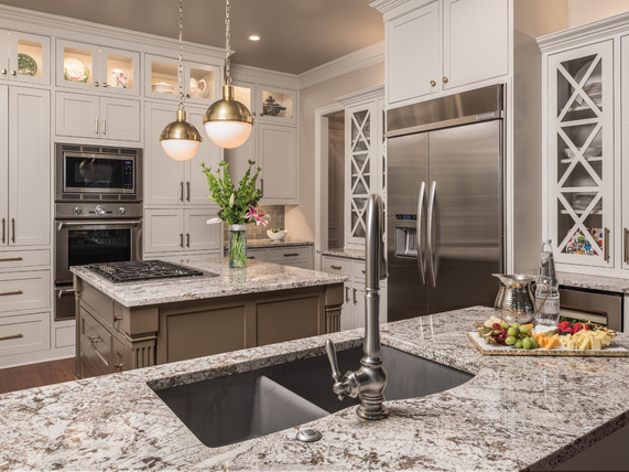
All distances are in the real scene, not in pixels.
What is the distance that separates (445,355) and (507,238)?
1.75 metres

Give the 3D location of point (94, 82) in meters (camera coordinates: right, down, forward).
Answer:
(-1.93, -1.35, 4.32)

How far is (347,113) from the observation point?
15.1 feet

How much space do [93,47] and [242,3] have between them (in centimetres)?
152

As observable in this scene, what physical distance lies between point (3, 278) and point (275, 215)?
2882 millimetres

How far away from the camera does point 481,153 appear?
2.89 m

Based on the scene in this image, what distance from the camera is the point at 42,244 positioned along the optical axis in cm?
415

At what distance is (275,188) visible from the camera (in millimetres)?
5593

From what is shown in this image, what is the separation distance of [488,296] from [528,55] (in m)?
1.44

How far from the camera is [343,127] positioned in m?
5.95

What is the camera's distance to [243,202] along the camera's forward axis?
2.94 meters

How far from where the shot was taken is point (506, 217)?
280 centimetres

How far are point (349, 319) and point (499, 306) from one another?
10.4ft

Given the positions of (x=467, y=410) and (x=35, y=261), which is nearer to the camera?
(x=467, y=410)

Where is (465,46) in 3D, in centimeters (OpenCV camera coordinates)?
(94, -118, 300)

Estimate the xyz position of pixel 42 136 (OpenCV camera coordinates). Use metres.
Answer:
(-2.27, -0.83, 4.12)

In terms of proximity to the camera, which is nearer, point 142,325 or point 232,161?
point 142,325

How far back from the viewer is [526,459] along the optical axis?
0.73m

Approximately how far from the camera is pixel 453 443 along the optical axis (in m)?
0.78

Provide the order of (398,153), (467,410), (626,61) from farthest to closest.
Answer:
(398,153), (626,61), (467,410)

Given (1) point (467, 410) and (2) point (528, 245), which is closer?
(1) point (467, 410)

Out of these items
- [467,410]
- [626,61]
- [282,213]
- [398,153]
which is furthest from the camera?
[282,213]

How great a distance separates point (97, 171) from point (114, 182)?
161 mm
